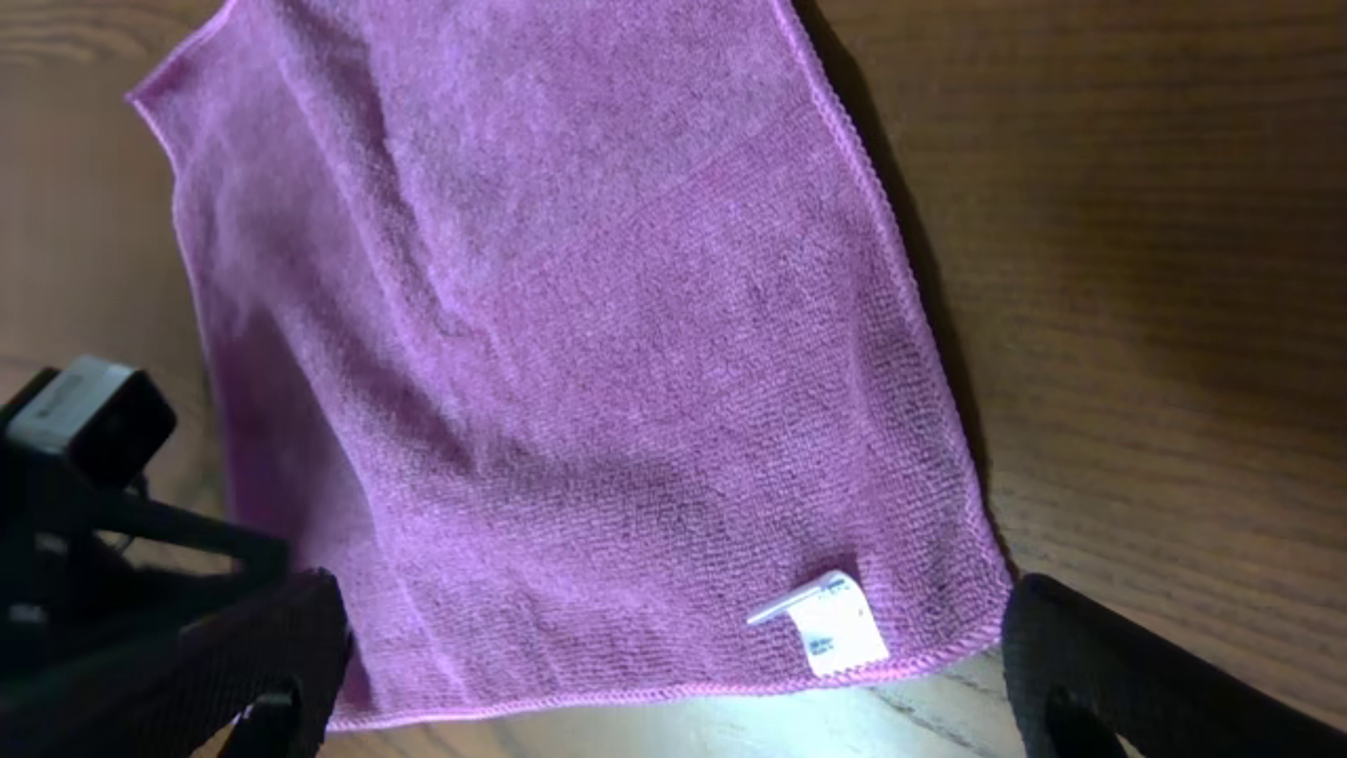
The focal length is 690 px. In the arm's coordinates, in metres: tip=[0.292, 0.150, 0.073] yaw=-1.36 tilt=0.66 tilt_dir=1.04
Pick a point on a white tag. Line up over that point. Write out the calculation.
White tag: at (826, 607)
Spot straight below the gripper: (836, 520)
Gap right in the image ≈ -0.001 m
Gap up in the image ≈ -0.021 m
Image right, in the arm's axes = (cos(yaw), sin(yaw)) = (cos(-1.36), sin(-1.36)) = (0.209, -0.978)
Image up, in the arm's axes = (-sin(yaw), cos(yaw)) = (0.978, 0.209)
Move = gap right * image right + gap up * image up = -0.001 * (0.209, -0.978) + (-0.021) * (0.978, 0.209) = (-0.021, -0.003) m
Target = tip + move = (0.292, 0.150) + (-0.021, -0.003) = (0.271, 0.147) m
Distance to move = sqrt((-0.021)^2 + (-0.003)^2) = 0.021 m
Already lined up (within 0.02 m)? 0.021 >= 0.02, so no
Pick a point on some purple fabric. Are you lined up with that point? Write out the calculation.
Purple fabric: at (581, 392)
Spot straight below the gripper: (836, 520)
Gap right in the image ≈ -0.076 m
Gap up in the image ≈ 0.030 m
Image right, in the arm's axes = (cos(yaw), sin(yaw)) = (cos(-1.36), sin(-1.36)) = (0.209, -0.978)
Image up, in the arm's axes = (-sin(yaw), cos(yaw)) = (0.978, 0.209)
Move = gap right * image right + gap up * image up = -0.076 * (0.209, -0.978) + 0.030 * (0.978, 0.209) = (0.013, 0.081) m
Target = tip + move = (0.292, 0.150) + (0.013, 0.081) = (0.305, 0.231) m
Distance to move = sqrt(0.013^2 + 0.081^2) = 0.082 m
Lined up (within 0.02 m)? 0.082 >= 0.02, so no
